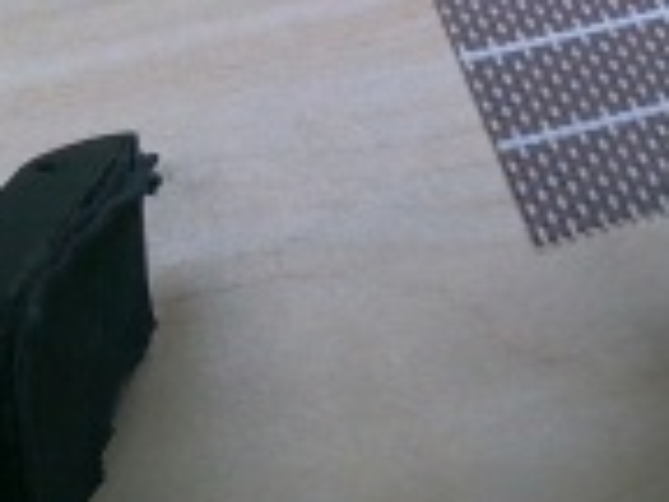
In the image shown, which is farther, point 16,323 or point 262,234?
point 262,234

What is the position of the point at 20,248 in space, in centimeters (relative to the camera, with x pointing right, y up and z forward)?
(-2.3, 0.0, 7.4)

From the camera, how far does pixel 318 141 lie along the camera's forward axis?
11.7 centimetres

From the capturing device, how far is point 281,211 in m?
0.114

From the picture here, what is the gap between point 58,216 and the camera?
78mm

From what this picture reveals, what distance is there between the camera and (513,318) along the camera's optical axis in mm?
109

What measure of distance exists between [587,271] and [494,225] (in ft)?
0.037

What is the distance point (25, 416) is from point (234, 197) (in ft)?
0.165

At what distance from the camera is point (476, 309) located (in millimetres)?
110

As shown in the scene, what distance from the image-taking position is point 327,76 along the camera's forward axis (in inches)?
4.74

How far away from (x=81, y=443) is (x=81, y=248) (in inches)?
0.58

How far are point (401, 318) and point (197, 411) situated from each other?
23 mm

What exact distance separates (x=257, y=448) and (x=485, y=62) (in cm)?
5.3

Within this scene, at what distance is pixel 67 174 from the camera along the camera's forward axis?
0.085 metres

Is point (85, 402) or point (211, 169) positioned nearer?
point (85, 402)

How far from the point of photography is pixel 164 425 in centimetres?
10.5

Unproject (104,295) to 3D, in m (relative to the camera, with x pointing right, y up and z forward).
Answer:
(-0.018, -0.003, 0.081)

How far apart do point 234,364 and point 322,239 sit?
1.7 cm

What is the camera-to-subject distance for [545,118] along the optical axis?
11.8 centimetres

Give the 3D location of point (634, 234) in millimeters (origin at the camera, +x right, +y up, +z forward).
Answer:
(34, 2, 113)

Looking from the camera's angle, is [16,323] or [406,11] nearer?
[16,323]
